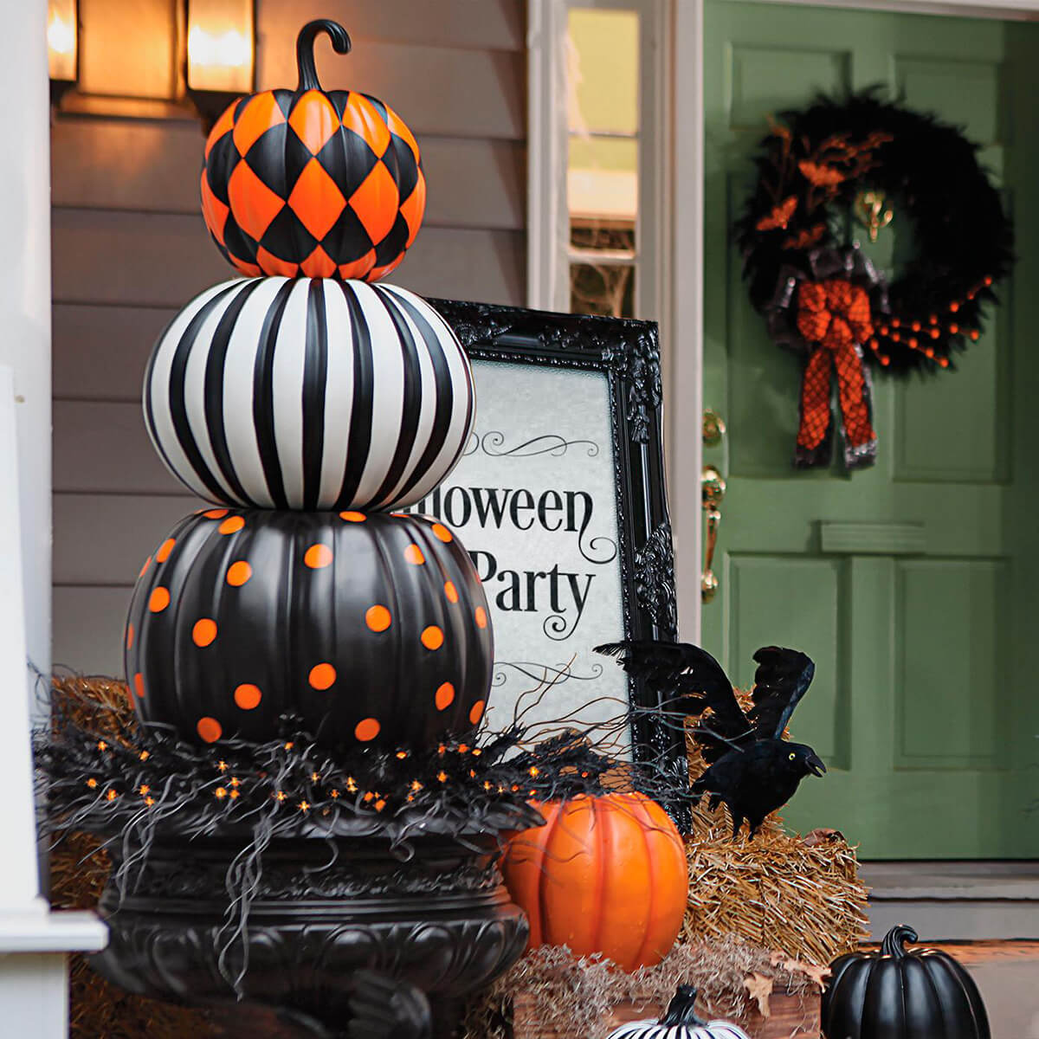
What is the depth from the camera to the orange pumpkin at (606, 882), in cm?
432.8
